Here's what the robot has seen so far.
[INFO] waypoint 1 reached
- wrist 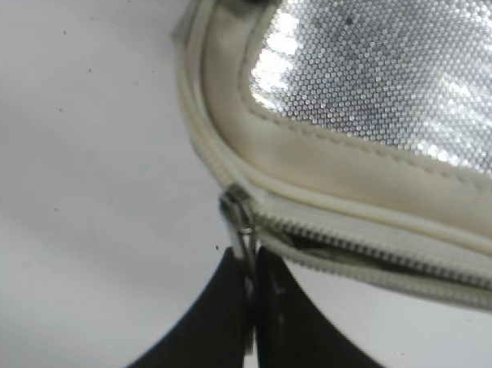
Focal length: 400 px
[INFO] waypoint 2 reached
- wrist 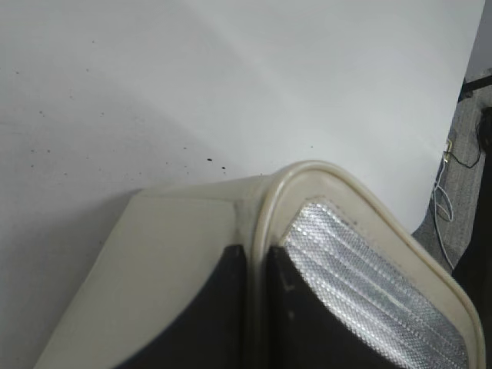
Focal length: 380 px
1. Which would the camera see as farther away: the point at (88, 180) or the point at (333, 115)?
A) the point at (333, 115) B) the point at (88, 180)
A
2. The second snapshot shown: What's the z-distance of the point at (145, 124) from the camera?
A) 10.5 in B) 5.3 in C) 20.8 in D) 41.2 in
A
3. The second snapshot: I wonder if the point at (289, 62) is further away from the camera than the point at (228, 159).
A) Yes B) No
A
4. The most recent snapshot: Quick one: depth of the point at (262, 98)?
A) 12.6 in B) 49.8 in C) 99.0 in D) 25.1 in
A
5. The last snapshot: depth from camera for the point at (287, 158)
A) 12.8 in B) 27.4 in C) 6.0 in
A
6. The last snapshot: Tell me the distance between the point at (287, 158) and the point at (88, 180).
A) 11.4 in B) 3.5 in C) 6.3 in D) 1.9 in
C
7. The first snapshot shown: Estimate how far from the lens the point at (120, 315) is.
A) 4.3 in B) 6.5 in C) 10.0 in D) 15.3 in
C
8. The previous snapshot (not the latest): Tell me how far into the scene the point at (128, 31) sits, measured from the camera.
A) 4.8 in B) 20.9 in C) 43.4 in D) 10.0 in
D
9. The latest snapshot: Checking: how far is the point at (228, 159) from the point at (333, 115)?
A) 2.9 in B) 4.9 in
B
